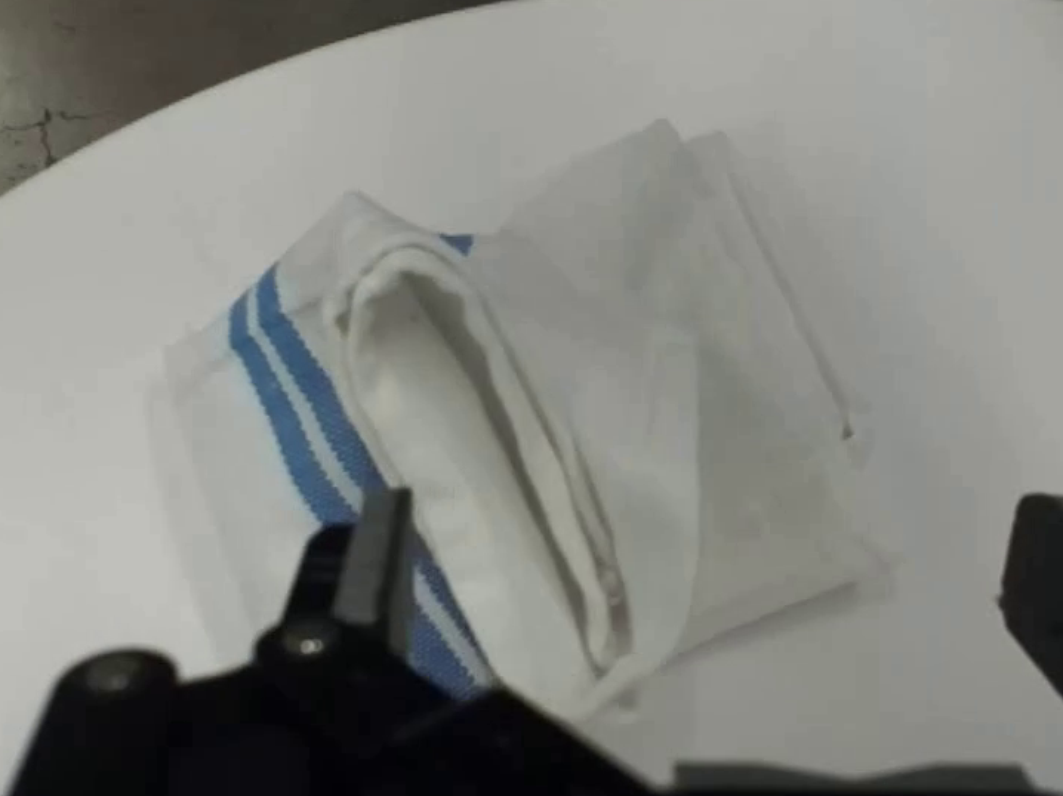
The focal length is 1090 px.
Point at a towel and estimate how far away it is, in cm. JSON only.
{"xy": [622, 295], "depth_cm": 32.8}
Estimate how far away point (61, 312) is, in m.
0.364
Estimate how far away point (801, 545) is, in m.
0.314
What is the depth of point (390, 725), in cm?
9.9
